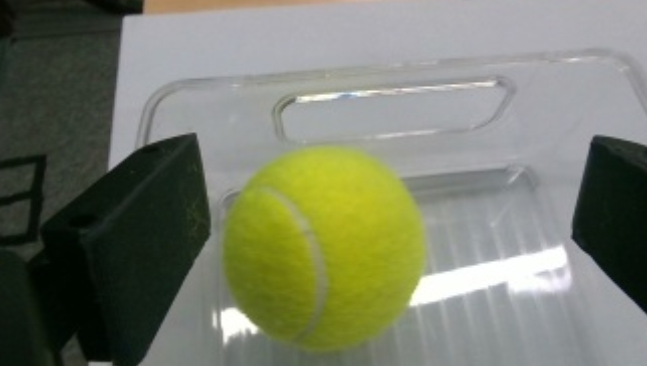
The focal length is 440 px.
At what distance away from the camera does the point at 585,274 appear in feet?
0.581

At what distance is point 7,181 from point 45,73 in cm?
29.2

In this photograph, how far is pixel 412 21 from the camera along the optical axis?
250 mm

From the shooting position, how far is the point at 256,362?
16.4 cm

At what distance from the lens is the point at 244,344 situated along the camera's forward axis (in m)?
0.167

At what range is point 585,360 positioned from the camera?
161mm

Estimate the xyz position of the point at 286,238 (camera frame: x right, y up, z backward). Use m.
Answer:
(-0.010, -0.016, -0.124)

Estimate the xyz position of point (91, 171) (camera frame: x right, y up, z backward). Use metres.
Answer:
(-0.501, 0.023, -0.995)

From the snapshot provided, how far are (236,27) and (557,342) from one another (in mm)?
227

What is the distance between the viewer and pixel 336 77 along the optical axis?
0.468 feet

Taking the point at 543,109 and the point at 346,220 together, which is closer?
the point at 346,220

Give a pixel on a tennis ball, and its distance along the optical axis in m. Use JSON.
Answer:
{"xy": [324, 248], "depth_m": 0.121}

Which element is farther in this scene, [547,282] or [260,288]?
[547,282]

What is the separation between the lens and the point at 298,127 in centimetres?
20.8

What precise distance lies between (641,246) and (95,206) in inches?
3.64

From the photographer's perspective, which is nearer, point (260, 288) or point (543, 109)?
point (260, 288)

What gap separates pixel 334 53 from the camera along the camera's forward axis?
0.240 meters

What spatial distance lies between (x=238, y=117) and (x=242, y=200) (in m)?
0.033
